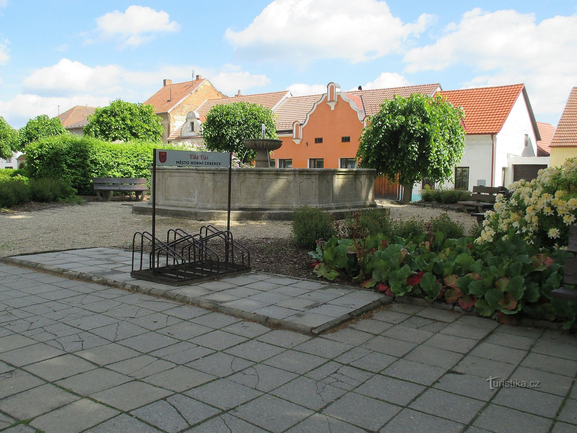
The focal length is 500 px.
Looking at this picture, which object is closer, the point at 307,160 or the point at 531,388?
the point at 531,388

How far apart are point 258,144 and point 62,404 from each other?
1348cm

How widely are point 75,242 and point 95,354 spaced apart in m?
6.50

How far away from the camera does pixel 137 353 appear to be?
3937 millimetres

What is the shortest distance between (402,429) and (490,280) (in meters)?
2.53

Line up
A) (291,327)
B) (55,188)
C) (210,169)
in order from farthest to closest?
(55,188), (210,169), (291,327)

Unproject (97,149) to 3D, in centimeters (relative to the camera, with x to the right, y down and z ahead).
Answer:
(-804, -282, 2123)

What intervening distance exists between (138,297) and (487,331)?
3.67m

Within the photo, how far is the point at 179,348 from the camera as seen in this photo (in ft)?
13.3

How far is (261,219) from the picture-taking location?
13.3 meters

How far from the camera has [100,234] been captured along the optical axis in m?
11.0

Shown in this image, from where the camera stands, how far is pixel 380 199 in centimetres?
3025

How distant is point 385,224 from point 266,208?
5.59 m

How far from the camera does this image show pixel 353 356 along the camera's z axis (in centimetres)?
392

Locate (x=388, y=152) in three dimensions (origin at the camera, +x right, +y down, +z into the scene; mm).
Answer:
(4025, -2585, 20129)

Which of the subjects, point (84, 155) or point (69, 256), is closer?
point (69, 256)

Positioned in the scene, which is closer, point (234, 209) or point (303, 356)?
point (303, 356)

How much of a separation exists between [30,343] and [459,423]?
11.0ft

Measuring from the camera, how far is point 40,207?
1672cm

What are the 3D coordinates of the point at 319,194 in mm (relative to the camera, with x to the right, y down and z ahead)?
(853, -608, 13812)

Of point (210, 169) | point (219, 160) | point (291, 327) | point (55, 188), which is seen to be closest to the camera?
point (291, 327)

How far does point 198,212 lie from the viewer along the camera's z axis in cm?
1335

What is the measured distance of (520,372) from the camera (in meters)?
3.62
